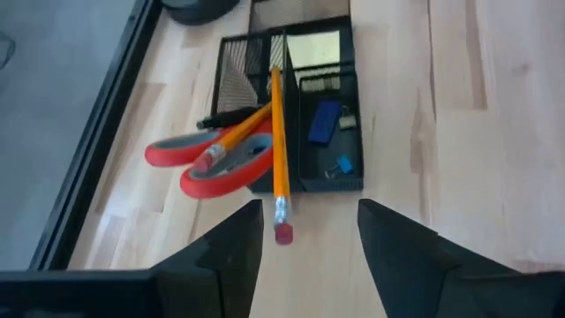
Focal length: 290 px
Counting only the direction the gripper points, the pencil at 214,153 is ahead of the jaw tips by 4 cm.
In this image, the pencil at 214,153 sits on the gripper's left.
